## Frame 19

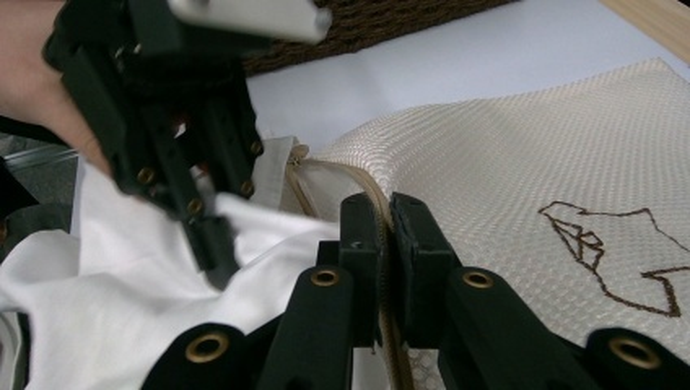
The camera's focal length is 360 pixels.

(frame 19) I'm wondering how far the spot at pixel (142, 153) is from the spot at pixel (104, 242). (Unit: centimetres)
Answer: 9.5 cm.
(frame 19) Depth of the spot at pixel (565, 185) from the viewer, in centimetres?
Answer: 23.2 cm.
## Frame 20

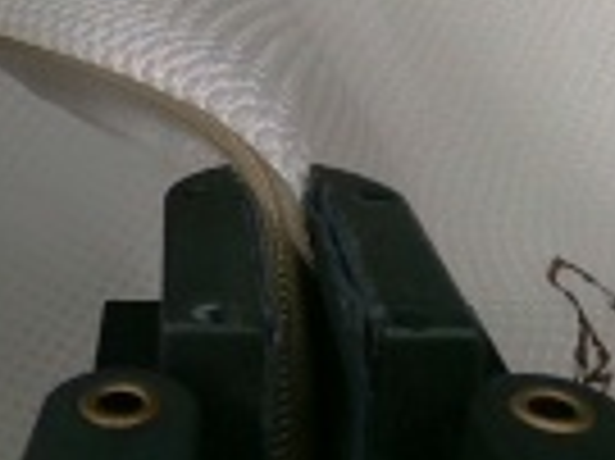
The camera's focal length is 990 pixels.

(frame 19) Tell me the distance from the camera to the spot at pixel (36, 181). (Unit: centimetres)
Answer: 109.0 cm.
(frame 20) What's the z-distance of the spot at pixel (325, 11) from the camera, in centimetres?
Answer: 27.3 cm.
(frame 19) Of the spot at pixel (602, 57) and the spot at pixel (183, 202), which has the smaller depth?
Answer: The spot at pixel (183, 202).
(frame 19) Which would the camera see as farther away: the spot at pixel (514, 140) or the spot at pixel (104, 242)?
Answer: The spot at pixel (514, 140).
